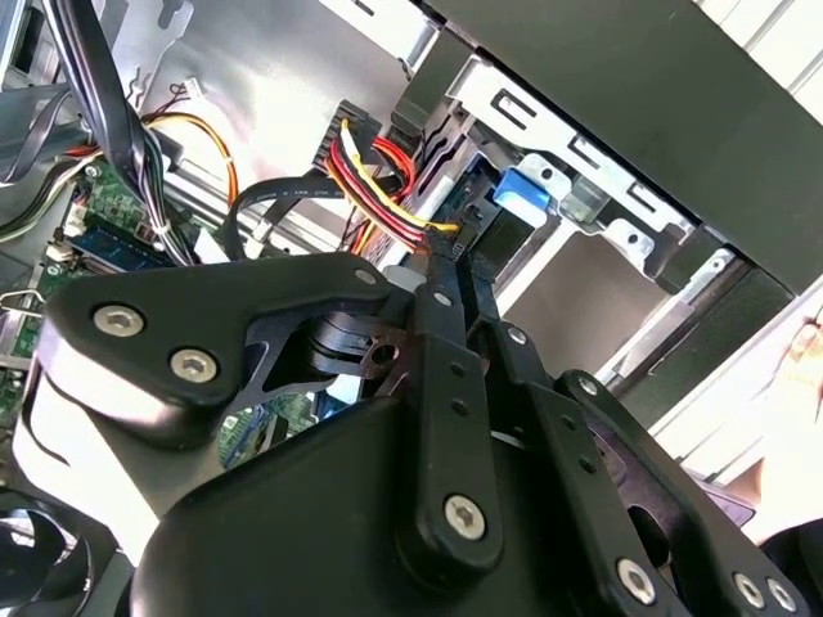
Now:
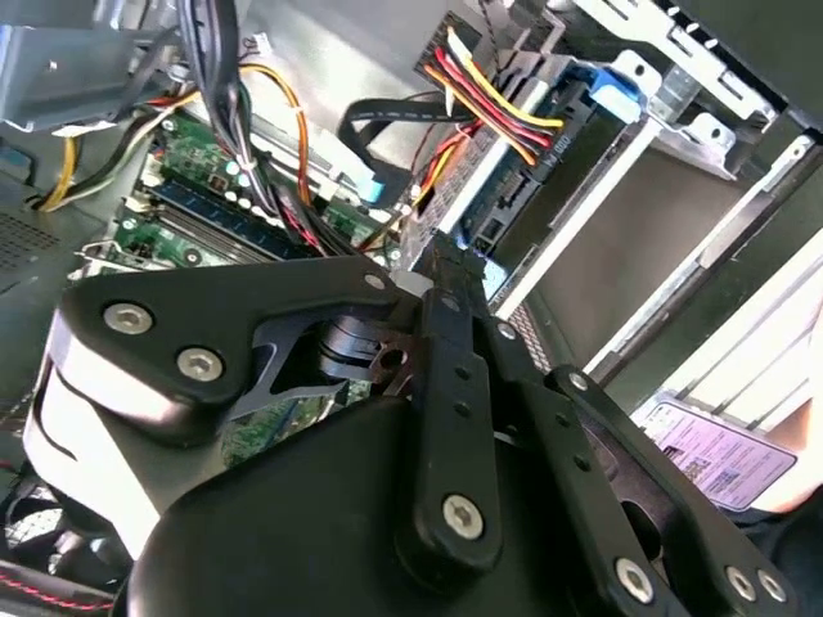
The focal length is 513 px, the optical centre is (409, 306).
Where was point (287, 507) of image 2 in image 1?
on the gripper
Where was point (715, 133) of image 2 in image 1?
[632, 238]
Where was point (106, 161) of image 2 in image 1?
[27, 205]
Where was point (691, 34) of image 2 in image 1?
[595, 145]
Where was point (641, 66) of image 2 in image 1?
[548, 170]
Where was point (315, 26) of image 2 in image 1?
[249, 73]
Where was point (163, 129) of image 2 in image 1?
[86, 175]
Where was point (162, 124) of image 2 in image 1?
[85, 170]
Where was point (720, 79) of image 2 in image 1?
[630, 191]
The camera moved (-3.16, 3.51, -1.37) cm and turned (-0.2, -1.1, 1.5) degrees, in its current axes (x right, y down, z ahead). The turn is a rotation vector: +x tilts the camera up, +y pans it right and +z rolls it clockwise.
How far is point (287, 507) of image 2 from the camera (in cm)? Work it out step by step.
Same point in image 1: it moves with the camera, so can't triangulate
Depth by eye: about 6.2 cm
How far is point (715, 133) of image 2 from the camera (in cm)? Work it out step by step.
Same point in image 1: (632, 238)
Lens distortion: small
Corrected for the turn = (632, 238) rotated by (0.2, 1.1, -1.5) degrees = (642, 230)
Shift in y = 230 - 133 = 97 px
Pixels from centre = 230 - 306 = -76 px
Depth = (focal length * move down - pixels from centre * move ahead) / shift = (513 * 3.51 - (-76) * (-1.37)) / 97 = (1800.63 - 104.12) / 97 = 1696.51 / 97 = 17.5 cm
